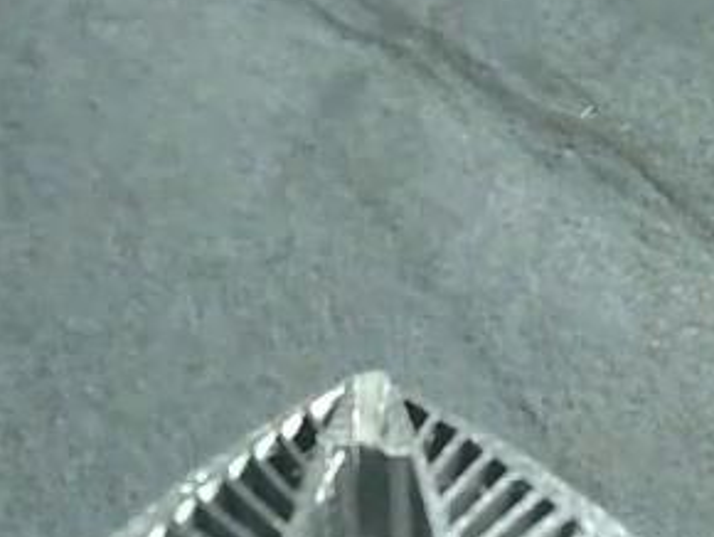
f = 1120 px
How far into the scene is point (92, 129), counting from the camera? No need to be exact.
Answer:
About 7 in from the camera.
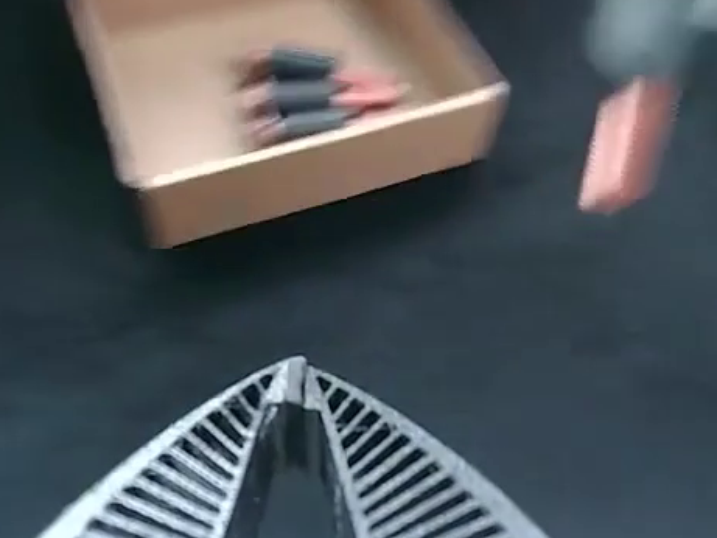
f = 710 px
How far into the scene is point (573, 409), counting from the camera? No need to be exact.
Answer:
About 11 in from the camera.
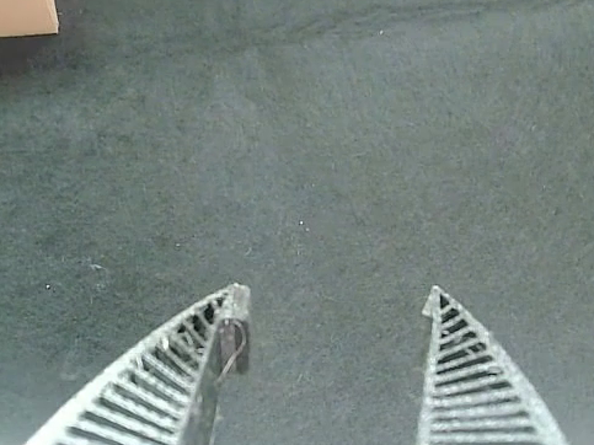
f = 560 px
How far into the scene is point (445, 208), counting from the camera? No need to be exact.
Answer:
About 11 in from the camera.
